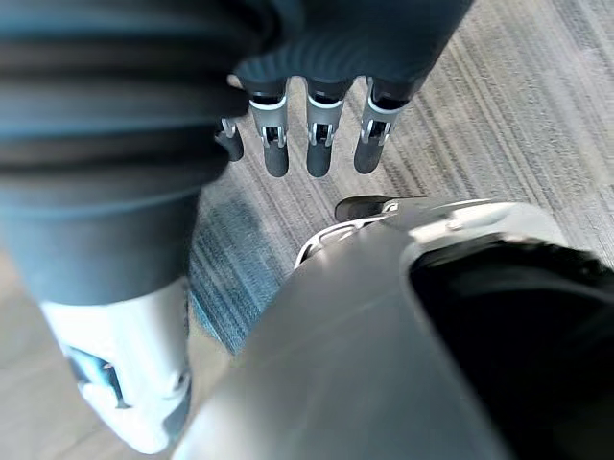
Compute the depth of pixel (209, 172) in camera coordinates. 6.1 centimeters
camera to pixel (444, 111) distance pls 52.8 centimeters
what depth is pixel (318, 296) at 13.4 centimeters
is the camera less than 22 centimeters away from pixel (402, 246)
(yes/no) yes
